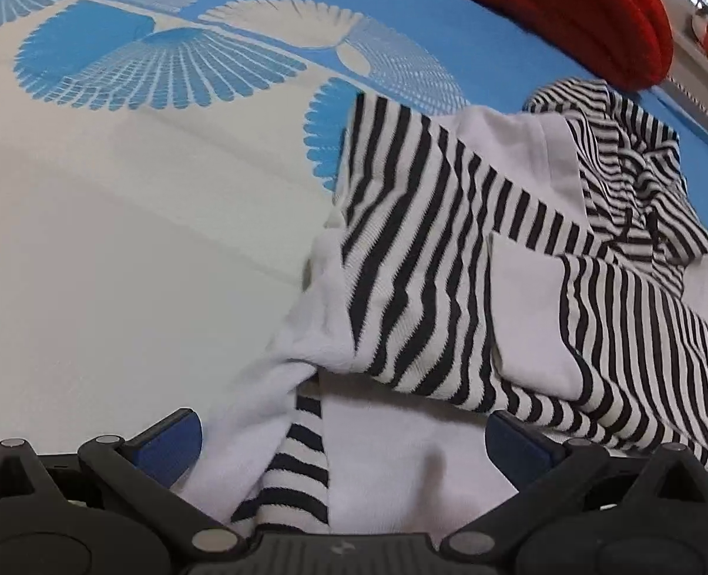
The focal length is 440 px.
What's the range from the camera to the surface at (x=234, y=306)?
Depth: 20.7 cm.
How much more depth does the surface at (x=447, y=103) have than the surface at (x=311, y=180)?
I'd say 10.7 cm.
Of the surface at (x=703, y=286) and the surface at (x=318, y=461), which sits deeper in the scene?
The surface at (x=703, y=286) is farther.
